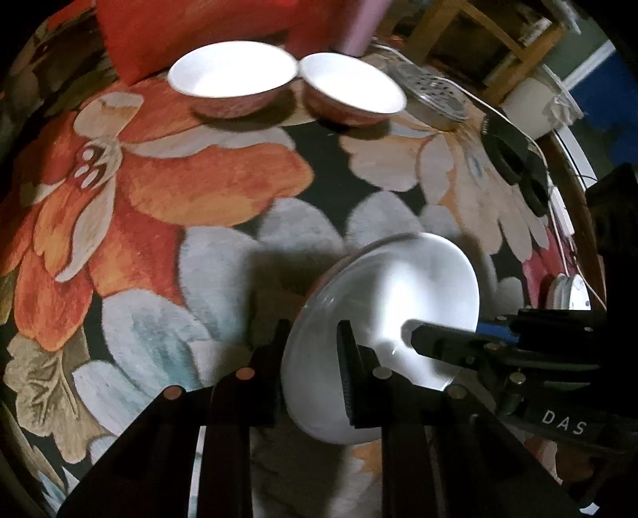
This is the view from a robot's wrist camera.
Operator: What's the camera depth reading for the surface at (490, 289)? [inches] Tell me briefly.
Robot: The camera is 8.8 inches from the surface at (490, 289).
Operator: Distance from camera to the surface at (325, 131): does it exceed 14 inches?
Robot: nope
Operator: distance camera the bowl at (399, 303)
[inches] Tell me briefly.
Robot: I'd estimate 5.4 inches.
Operator: Find the distance between the surface at (281, 171) and the camera. [inches] Tell me briefly.
Robot: It's roughly 7.4 inches from the lens.
Operator: In this picture, how far from the camera is the floral bench at (207, 207)? [inches] Tell me briefly.
Robot: It's roughly 6.4 inches from the lens.
Operator: Please determine whether the surface at (354, 87) is closer to the camera than the surface at (467, 201).
Robot: yep
